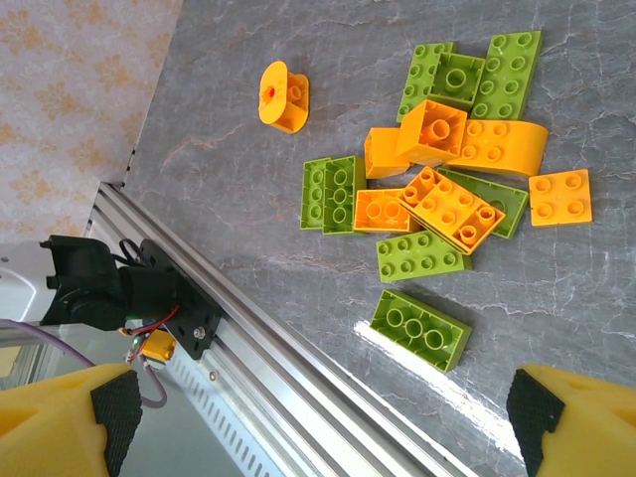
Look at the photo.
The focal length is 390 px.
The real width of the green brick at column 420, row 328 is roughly 3 cm.
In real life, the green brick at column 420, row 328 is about 7 cm long.
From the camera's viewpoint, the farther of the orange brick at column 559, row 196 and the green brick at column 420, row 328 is the green brick.
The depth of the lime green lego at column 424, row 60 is 30 cm.
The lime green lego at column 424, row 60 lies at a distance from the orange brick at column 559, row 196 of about 15 cm.
